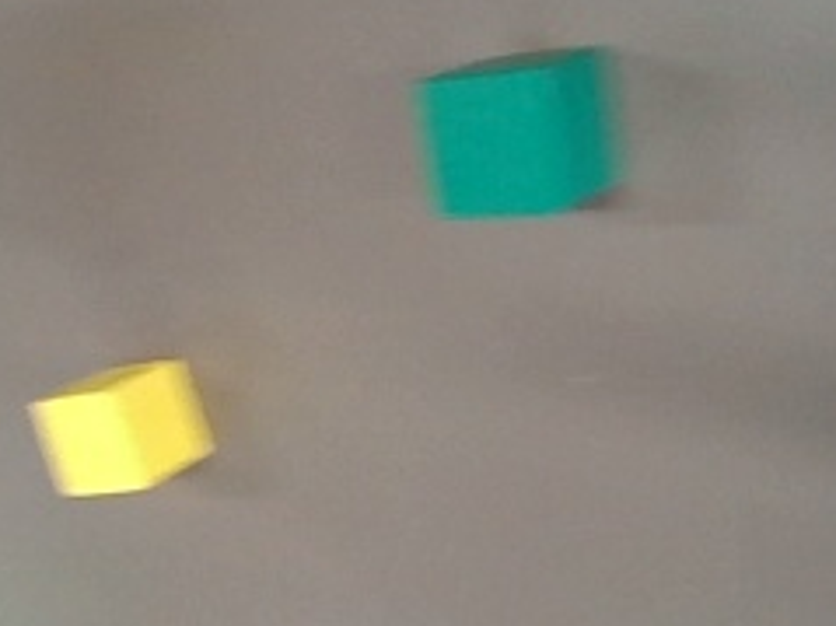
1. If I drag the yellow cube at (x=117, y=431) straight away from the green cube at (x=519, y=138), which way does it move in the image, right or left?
left
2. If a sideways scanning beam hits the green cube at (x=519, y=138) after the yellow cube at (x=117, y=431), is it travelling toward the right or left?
right
